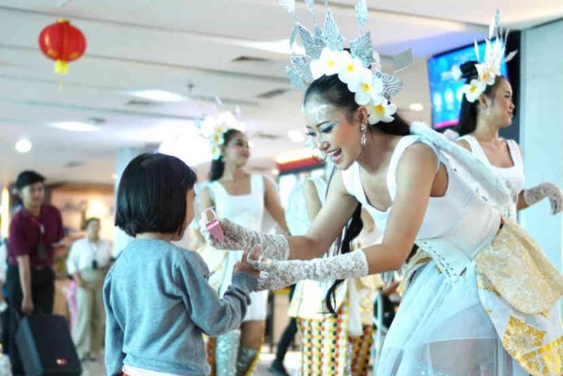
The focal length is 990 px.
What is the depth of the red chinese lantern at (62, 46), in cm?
593.8
